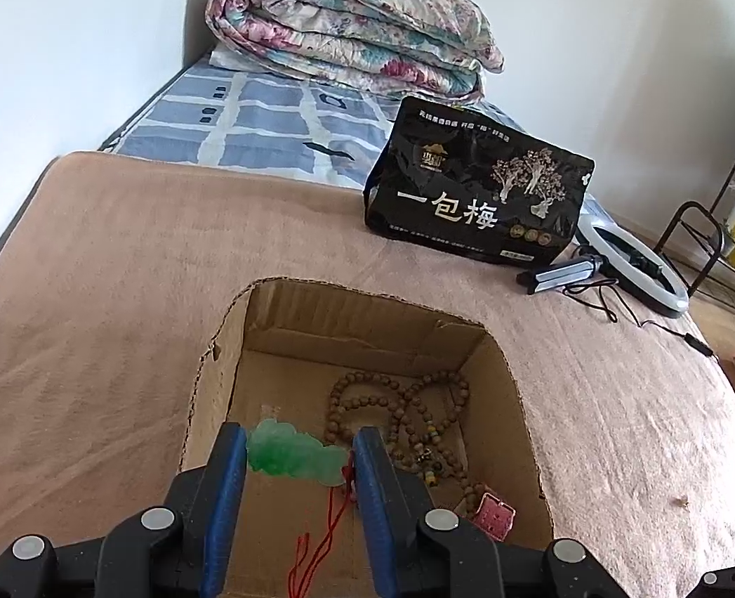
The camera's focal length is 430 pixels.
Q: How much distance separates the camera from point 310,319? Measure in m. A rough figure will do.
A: ~0.27 m
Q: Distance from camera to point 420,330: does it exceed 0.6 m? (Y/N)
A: N
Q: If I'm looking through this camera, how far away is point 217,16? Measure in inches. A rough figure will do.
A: ~31 in
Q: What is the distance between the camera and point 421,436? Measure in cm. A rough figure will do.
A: ~26 cm
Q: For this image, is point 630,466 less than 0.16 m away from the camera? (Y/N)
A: N
